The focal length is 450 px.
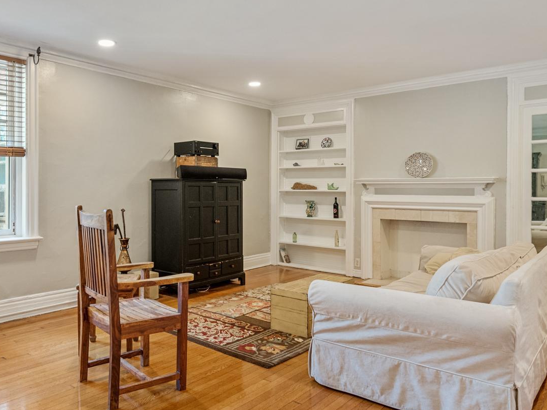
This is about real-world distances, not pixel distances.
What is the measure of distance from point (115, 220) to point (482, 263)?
340 centimetres

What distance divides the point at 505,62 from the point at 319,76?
1.84 m

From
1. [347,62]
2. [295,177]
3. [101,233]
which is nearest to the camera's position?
[101,233]

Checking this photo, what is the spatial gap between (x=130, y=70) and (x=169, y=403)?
141 inches

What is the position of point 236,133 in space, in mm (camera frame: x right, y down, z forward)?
(-565, -1006, 6374)

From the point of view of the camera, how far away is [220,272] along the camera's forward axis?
17.3 feet

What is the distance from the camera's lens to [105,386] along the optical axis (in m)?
2.67

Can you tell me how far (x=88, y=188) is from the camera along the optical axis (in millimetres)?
4413

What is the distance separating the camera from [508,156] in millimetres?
5406

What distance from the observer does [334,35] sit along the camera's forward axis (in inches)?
159

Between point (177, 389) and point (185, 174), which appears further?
point (185, 174)

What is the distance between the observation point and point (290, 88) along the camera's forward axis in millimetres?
6053

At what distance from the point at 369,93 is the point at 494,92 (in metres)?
1.36

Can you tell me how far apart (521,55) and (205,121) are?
340 centimetres

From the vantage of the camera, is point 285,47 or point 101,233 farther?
point 285,47

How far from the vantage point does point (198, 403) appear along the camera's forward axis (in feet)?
8.40

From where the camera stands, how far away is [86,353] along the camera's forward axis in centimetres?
265

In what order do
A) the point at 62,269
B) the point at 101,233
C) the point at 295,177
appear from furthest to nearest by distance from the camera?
1. the point at 295,177
2. the point at 62,269
3. the point at 101,233

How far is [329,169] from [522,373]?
4.42 metres

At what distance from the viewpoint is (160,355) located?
3.21 meters

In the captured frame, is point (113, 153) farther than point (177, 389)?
Yes

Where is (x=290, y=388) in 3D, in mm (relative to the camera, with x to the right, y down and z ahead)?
(77, 1112, 2852)

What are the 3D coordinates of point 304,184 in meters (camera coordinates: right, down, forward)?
(0.39, -0.31, 6.81)
